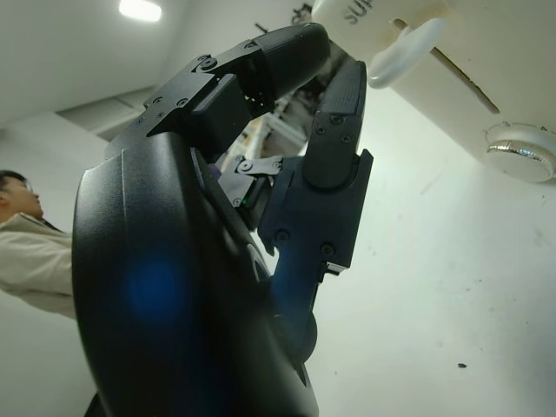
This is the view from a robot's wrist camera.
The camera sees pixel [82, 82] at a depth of 3.023 m.
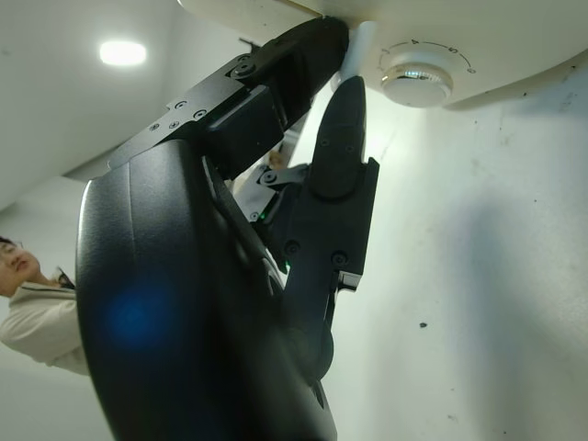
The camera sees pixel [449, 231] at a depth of 0.146 m.
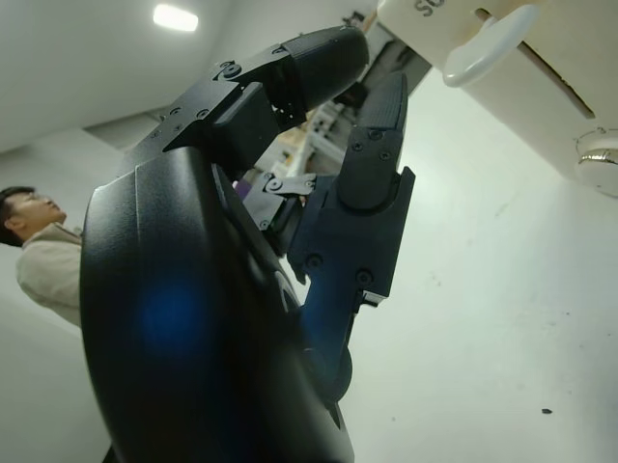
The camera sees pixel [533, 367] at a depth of 0.172 m.
